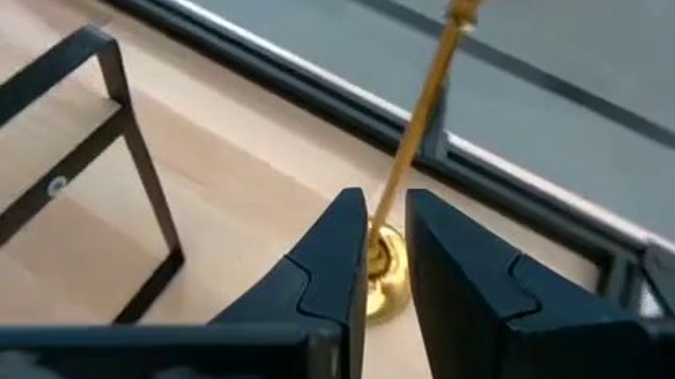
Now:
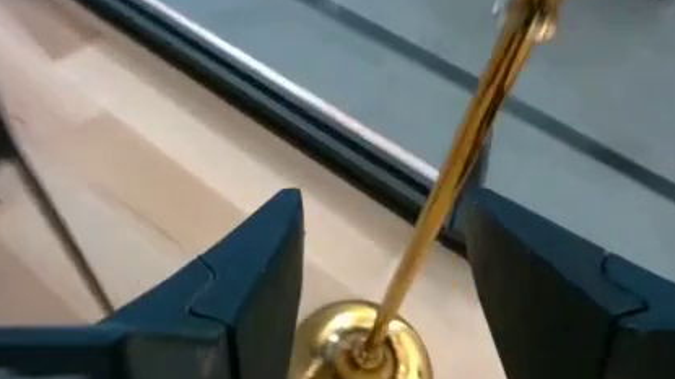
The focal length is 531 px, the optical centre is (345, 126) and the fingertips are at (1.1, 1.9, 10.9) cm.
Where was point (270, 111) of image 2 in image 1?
[268, 73]
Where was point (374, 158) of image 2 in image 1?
[356, 105]
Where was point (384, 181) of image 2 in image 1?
[367, 123]
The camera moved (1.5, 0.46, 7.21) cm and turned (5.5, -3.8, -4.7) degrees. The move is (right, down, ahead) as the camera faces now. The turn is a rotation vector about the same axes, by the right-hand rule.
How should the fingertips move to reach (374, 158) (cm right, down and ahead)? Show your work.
Match in image 1: (356, 105)
Lens distortion: small, but the shift is too small to rely on once the turn is undone
Depth by eye ≈ 29.9 cm
Right of the camera = (x − centre x) × depth ÷ focal length = (374 − 345) × 29.9 ÷ 531 = 1.6 cm
Down from the camera = (y − centre y) × depth ÷ focal length = (158 − 126) × 29.9 ÷ 531 = 1.8 cm
Offset = (right, down, depth) − fingertips = (1.6, 1.8, 29.9) − (1.1, 1.9, 10.9) = (0.5, -0.1, 19.0) cm
Between the fingers? no
